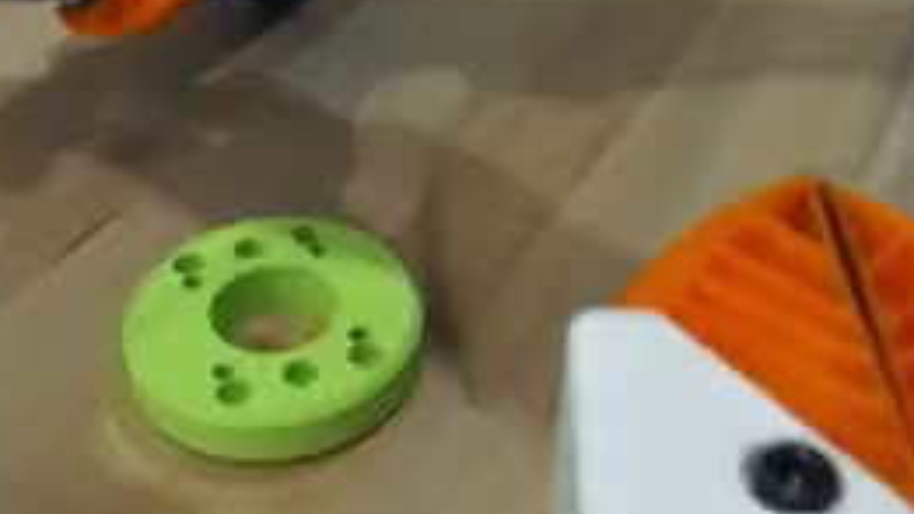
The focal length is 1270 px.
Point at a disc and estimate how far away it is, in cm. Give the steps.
Pixel: (278, 312)
Edges: (124, 339), (418, 339)
Apparent span = 418 - 124 = 294 px
Physical span ≈ 8.5 cm
Distance from the camera = focal length × physical span / apparent span = 1270 × 8.5 / 294 = 36.7 cm
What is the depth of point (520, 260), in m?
0.429
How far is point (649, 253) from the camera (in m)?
0.435
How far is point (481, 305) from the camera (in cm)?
41.2
